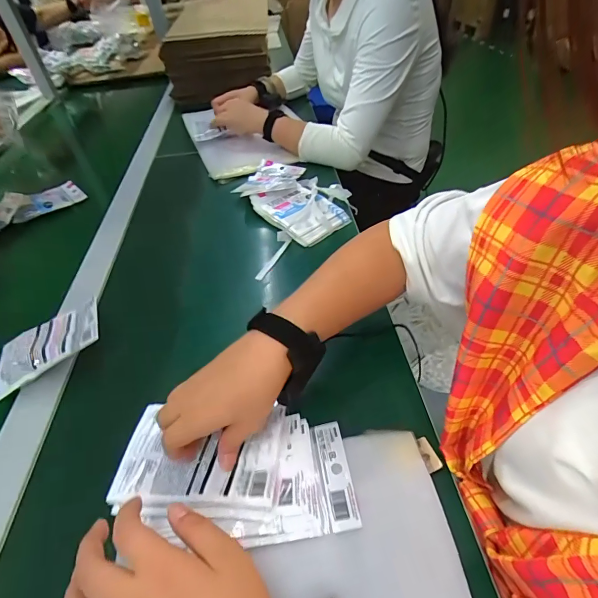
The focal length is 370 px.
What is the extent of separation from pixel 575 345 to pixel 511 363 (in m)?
0.067

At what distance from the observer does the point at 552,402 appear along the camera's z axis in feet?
0.787

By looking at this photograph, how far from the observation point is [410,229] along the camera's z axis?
36.8 centimetres

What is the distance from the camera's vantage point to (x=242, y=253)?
760mm

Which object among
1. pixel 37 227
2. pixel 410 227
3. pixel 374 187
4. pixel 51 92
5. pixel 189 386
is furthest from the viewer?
pixel 51 92

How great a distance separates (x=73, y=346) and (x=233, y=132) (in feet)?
2.053

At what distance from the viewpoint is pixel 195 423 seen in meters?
0.306

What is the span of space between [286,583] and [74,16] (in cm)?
244.6

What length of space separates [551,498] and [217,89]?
1238 millimetres

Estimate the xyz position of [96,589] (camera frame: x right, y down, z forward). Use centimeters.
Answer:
(-12.3, 17.6, 22.4)

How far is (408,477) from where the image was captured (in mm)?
321

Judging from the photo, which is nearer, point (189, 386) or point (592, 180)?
point (592, 180)

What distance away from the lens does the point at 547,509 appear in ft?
0.751

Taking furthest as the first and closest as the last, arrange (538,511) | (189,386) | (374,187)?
(374,187) > (189,386) > (538,511)

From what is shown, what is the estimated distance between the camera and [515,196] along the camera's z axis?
0.889 ft

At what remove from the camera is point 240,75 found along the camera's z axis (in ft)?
3.253

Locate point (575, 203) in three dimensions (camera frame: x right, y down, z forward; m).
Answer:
(0.170, -0.059, 0.227)

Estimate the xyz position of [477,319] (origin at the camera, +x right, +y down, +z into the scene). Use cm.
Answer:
(13.8, 1.5, 28.4)

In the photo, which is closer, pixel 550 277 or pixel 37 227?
pixel 550 277

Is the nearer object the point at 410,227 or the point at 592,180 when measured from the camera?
the point at 592,180

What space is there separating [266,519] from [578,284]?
28.2cm

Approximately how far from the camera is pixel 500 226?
27.4cm

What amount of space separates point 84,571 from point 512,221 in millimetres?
368
